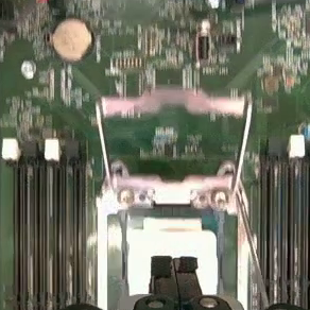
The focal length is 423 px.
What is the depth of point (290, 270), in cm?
20.8
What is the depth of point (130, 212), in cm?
21.0
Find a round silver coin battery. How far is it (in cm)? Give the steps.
Location: (73, 40)
Edge pixels: (57, 24), (86, 53)
Apparent size = sqrt((86 - 57)**2 + (53 - 24)**2) = 41 px
Physical size ~ 2.1 cm
Depth = focal length * physical size / apparent size = 423 * 2.1 / 41 = 21.7 cm
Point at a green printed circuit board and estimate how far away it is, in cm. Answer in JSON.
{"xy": [161, 46], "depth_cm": 21.4}
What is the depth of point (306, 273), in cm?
20.8
